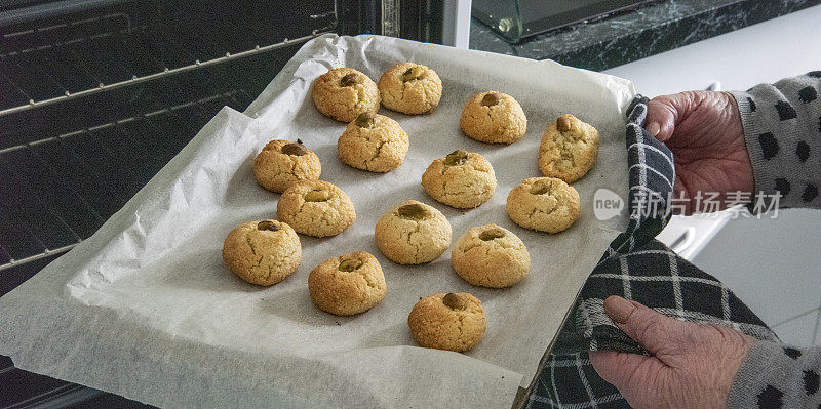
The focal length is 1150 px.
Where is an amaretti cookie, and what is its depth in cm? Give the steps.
Location: (262, 251)
Edges: (223, 252), (301, 251)
Apparent size = sqrt((301 - 223)^2 + (252 - 251)^2) = 78 px
Physical size: about 5.3 cm
Distance from the camera = focal length * physical size / apparent size = 1150 * 5.3 / 78 = 78.1 cm
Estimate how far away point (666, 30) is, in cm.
101.8
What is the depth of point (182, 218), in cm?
80.7
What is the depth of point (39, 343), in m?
0.707
